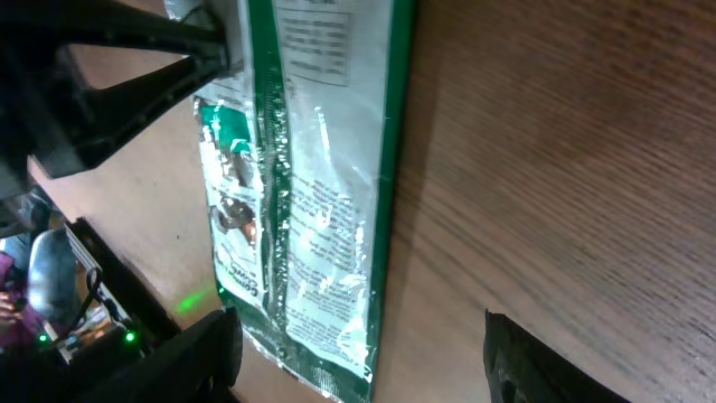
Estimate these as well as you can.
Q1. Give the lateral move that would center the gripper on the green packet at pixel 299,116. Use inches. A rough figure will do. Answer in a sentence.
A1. The left-right offset of the green packet at pixel 299,116 with respect to the end effector is 1 inch left.

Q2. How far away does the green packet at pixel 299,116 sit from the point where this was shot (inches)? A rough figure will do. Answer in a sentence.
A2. In this image, the depth of the green packet at pixel 299,116 is roughly 6 inches.

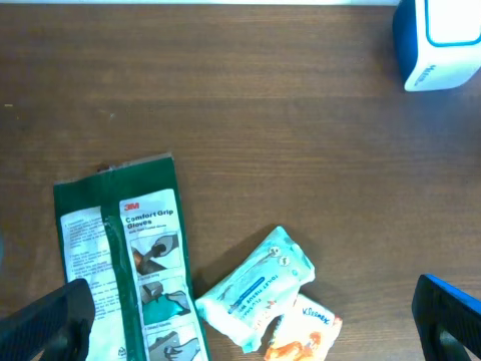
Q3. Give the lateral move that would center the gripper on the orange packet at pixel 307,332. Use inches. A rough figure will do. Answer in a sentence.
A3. The left-right offset of the orange packet at pixel 307,332 with respect to the end effector is 2 inches right.

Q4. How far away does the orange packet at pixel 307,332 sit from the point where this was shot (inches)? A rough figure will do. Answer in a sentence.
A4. In this image, the depth of the orange packet at pixel 307,332 is roughly 13 inches.

